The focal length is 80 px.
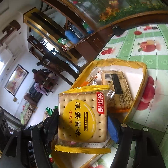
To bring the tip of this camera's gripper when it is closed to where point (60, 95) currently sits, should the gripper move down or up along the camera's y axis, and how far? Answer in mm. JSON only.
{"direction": "up", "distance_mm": 28}

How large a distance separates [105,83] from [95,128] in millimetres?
93

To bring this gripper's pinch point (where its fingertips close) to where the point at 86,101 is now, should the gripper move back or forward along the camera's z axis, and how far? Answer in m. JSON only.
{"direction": "back", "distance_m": 0.026}

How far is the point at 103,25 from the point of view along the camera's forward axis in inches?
38.66

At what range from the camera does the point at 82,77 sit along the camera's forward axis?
26.0 cm

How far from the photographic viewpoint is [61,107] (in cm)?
10.0

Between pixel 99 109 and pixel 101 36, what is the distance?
4.532ft

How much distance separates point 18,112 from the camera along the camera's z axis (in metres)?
3.425

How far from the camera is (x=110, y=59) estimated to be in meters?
0.212

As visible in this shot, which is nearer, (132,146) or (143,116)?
(132,146)

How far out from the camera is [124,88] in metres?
0.145

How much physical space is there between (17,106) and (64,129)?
5.333m

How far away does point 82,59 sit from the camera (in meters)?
1.847

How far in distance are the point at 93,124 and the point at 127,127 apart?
0.043 metres

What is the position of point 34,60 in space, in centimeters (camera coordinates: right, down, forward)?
(-295.0, -148.7, 396.6)

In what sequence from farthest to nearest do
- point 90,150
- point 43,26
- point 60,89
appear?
point 60,89
point 43,26
point 90,150

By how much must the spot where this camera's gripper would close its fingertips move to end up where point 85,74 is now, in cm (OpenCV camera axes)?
(1.0, -7.5, 13.7)

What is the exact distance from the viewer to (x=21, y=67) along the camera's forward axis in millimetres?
3549

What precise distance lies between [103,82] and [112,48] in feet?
0.848

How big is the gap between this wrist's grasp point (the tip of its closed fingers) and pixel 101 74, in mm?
101

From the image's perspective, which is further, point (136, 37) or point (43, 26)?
point (43, 26)

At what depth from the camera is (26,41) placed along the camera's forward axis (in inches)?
104.49

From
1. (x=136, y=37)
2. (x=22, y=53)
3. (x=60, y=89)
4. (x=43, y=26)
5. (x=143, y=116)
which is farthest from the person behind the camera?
(x=22, y=53)

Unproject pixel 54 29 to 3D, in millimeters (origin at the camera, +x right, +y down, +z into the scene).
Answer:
(-733, -1427, 1625)

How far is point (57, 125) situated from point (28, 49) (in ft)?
16.604

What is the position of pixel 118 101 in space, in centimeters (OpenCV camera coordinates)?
(5.8, 2.9, 12.5)

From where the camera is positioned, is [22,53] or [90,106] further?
[22,53]
